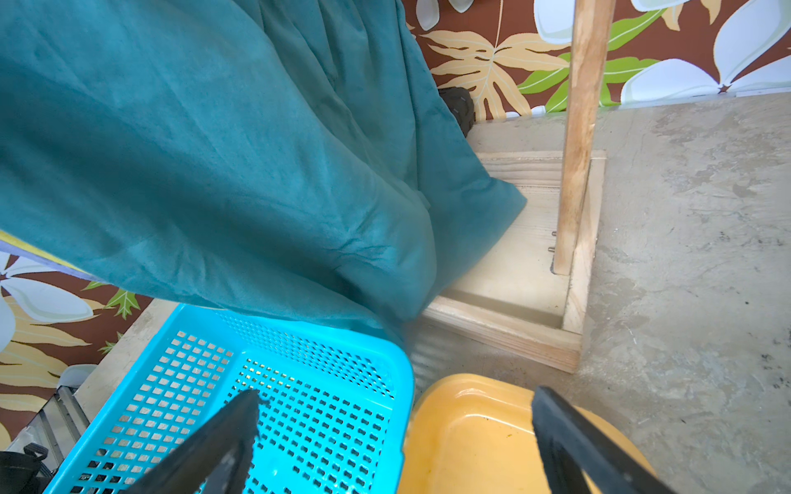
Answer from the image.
Looking at the image, is the yellow tray at (x=470, y=427) situated on the gripper's left or right?
[1] right [2] left
1
lateral delta fingertips to the blue basket at (x=299, y=384)
[1] left: 12.5 centimeters [2] right: 12.5 centimeters
1
tcp to the yellow tray at (x=470, y=427) along the approach axis, how far
[1] 19.3 centimeters [2] 9.9 centimeters
2
